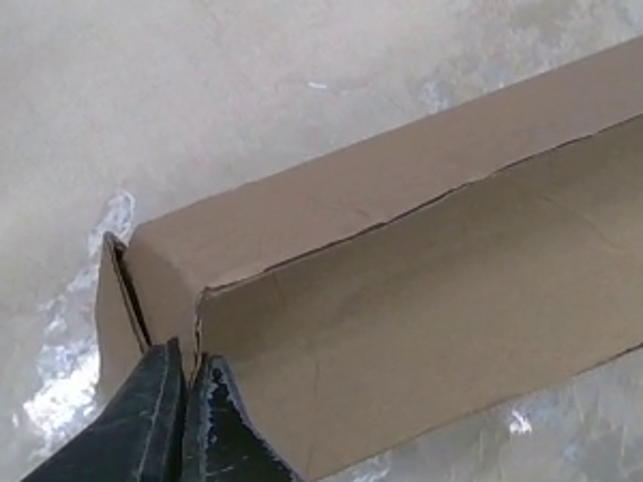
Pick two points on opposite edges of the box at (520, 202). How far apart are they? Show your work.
Actual size ~ 6.4 cm
Endpoints: (481, 98), (583, 369)
Apparent size = sqrt((583 - 481)**2 + (369 - 98)**2) = 290 px
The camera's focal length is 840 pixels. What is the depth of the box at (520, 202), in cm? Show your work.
Distance = focal length * actual size / apparent size = 840 * 6.4 / 290 = 18.5 cm
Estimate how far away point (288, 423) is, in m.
0.166
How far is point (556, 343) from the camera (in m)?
0.186
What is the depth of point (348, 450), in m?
0.169
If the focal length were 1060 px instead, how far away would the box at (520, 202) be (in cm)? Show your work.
Distance = focal length * actual size / apparent size = 1060 * 6.4 / 290 = 23.4 cm
